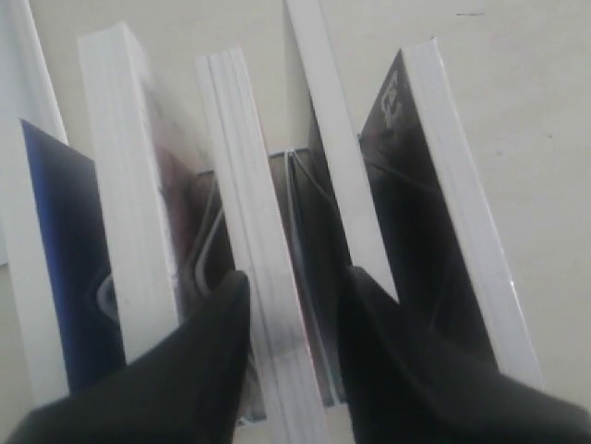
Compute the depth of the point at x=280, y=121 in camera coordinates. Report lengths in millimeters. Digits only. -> 371
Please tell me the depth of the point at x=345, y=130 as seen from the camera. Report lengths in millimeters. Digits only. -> 143
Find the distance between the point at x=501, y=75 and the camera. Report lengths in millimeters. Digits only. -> 360
